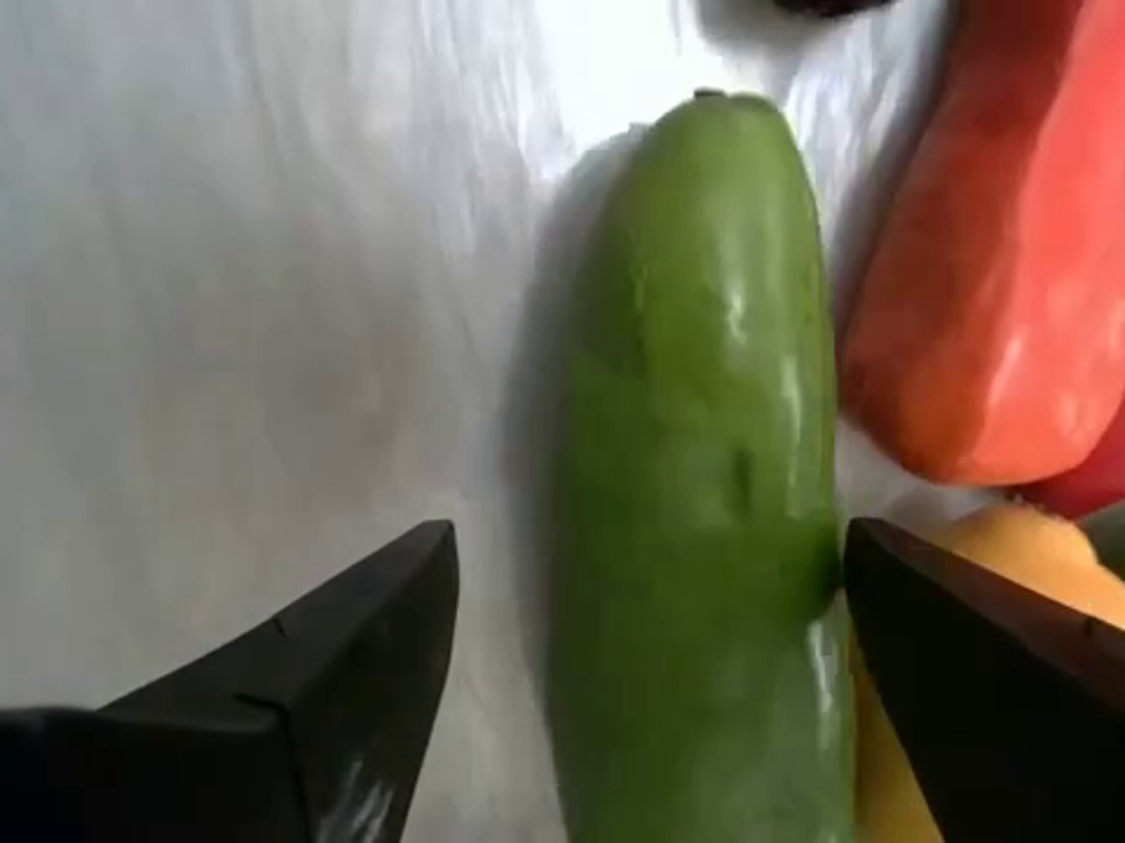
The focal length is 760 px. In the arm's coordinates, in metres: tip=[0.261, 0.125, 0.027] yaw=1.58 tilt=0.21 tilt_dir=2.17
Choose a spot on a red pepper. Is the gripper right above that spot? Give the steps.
Red pepper: at (1018, 235)
Where the gripper would land: (655, 553)
Error right in the image ≈ 0.053 m
Error up in the image ≈ 0.045 m
Image right, in the arm's axes = (cos(yaw), sin(yaw)) = (cos(1.58), sin(1.58)) = (-0.009, 1.000)
Image up, in the arm's axes = (-sin(yaw), cos(yaw)) = (-1.000, -0.009)
Move = error right × image right + error up × image up = 0.053 × (-0.009, 1.000) + 0.045 × (-1.000, -0.009) = (-0.045, 0.053) m
Target = tip + move = (0.261, 0.125) + (-0.045, 0.053) = (0.216, 0.178) m
Length of the move = √((-0.045)² + 0.053²) = 0.070 m
Lined up (within 0.02 m)? 0.070 ≥ 0.02, so no
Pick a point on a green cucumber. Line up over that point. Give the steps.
Green cucumber: at (701, 446)
Where the gripper would land: (655, 553)
Error right in the image ≈ 0.005 m
Error up in the image ≈ 0.017 m
Image right, in the arm's axes = (cos(yaw), sin(yaw)) = (cos(1.58), sin(1.58)) = (-0.009, 1.000)
Image up, in the arm's axes = (-sin(yaw), cos(yaw)) = (-1.000, -0.009)
Move = error right × image right + error up × image up = 0.005 × (-0.009, 1.000) + 0.017 × (-1.000, -0.009) = (-0.017, 0.005) m
Target = tip + move = (0.261, 0.125) + (-0.017, 0.005) = (0.244, 0.130) m
Length of the move = √((-0.017)² + 0.005²) = 0.018 m
Already lined up (within 0.02 m)? 0.018 < 0.02, so yes
